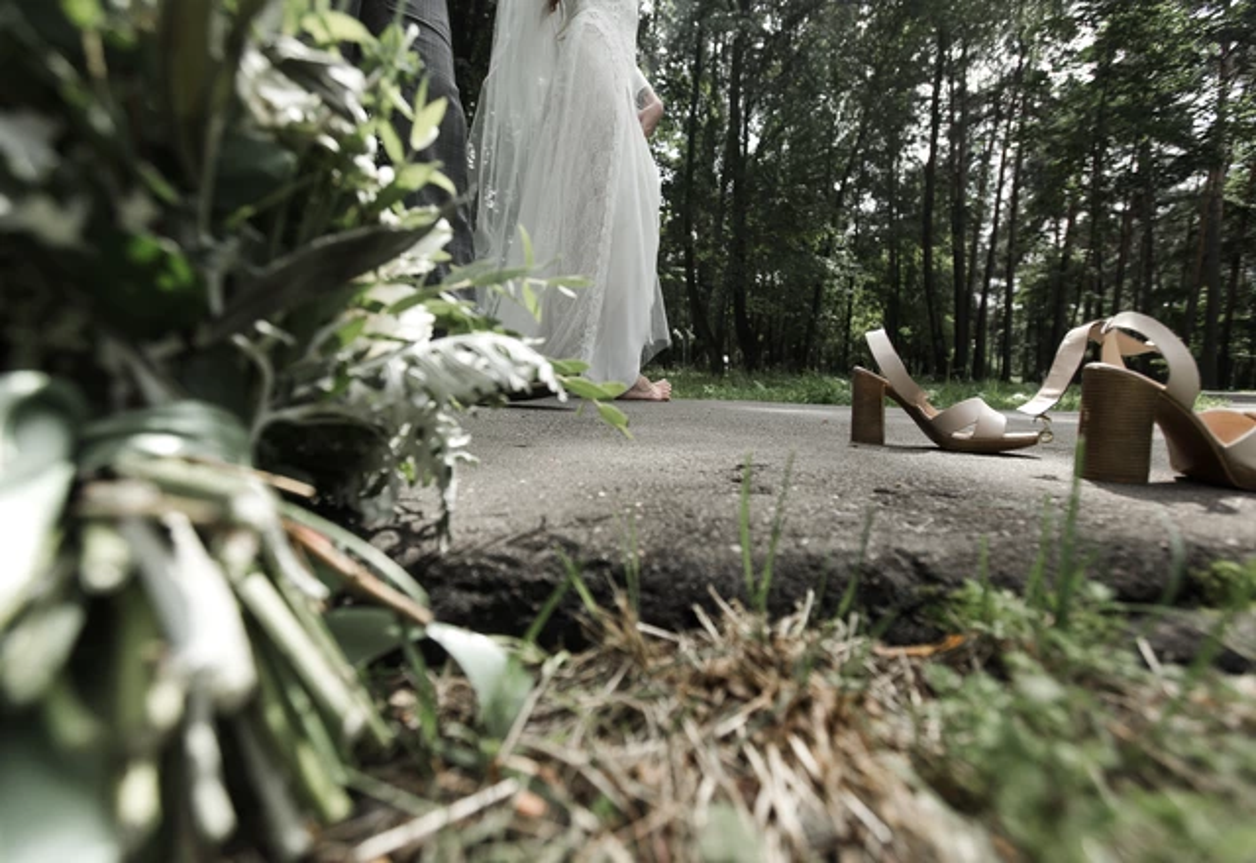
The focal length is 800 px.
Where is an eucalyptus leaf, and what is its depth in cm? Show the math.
Pixel: (313, 273)
Edge pixels: (205, 334), (432, 226)
Size in pixels = √((432 - 205)² + (334 - 226)²) = 251 px
True size ≈ 9.0 cm
Depth = focal length · true size / size in pixels = 800 · 9.0 / 251 = 28.7 cm
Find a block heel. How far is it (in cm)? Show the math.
Pixel: (1117, 424)
Edge pixels: (1113, 367), (1119, 481)
Size in pixels = √((1119 - 1113)² + (481 - 367)²) = 114 px
True size ≈ 7.7 cm
Depth = focal length · true size / size in pixels = 800 · 7.7 / 114 = 54.0 cm
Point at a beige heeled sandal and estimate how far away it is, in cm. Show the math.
Pixel: (929, 418)
Edge pixels: (852, 383), (1046, 442)
Size in pixels = √((1046 - 852)² + (442 - 383)²) = 203 px
True size ≈ 19.8 cm
Depth = focal length · true size / size in pixels = 800 · 19.8 / 203 = 78.0 cm
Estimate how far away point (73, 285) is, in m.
0.260
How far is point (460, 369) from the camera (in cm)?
34.1
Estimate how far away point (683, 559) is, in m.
0.389
